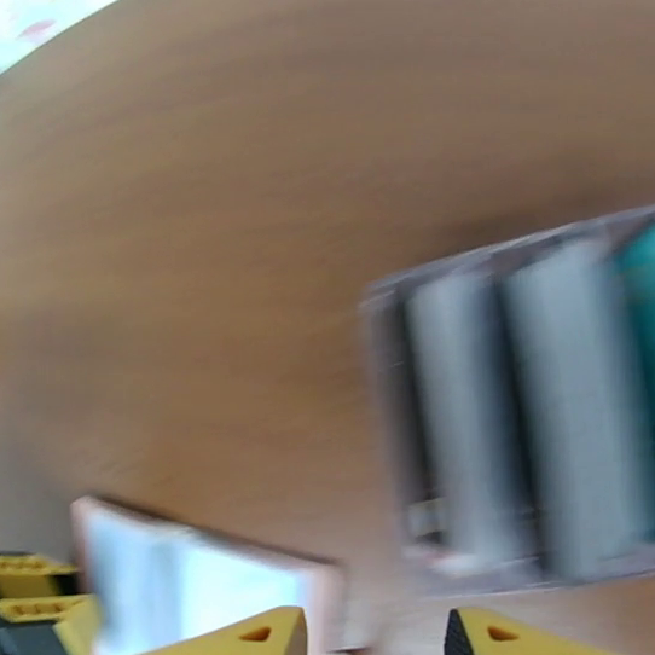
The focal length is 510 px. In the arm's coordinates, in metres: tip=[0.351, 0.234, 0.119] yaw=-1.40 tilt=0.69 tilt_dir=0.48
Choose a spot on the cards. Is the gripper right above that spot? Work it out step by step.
Cards: at (586, 405)
Going straight down, the gripper lands at: (448, 560)
Gap right in the image ≈ 0.039 m
Gap up in the image ≈ 0.042 m
Image right, in the arm's axes = (cos(yaw), sin(yaw)) = (cos(-1.40), sin(-1.40)) = (0.170, -0.985)
Image up, in the arm's axes = (-sin(yaw), cos(yaw)) = (0.985, 0.170)
Move = gap right × image right + gap up × image up = 0.039 × (0.170, -0.985) + 0.042 × (0.985, 0.170) = (0.048, -0.031) m
New position = tip + move = (0.351, 0.234) + (0.048, -0.031) = (0.399, 0.203) m
Distance to move = √(0.048² + (-0.031)²) = 0.057 m
Lined up (within 0.02 m)? 0.057 ≥ 0.02, so no
